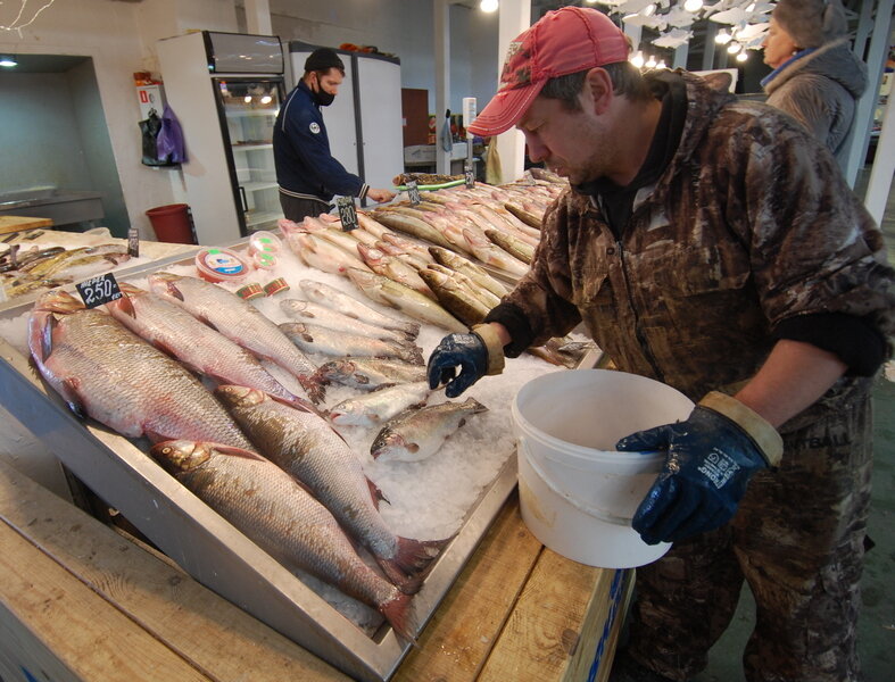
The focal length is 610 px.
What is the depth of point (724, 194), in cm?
88.0
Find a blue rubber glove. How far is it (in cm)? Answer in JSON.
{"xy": [694, 474], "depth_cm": 70.7}
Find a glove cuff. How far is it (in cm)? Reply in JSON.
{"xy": [748, 424], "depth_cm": 74.7}
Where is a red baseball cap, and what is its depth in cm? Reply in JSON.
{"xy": [549, 60], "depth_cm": 87.2}
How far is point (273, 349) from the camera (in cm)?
123.2
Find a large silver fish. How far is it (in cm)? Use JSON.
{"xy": [281, 520], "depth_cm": 83.1}
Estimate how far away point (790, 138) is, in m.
0.822
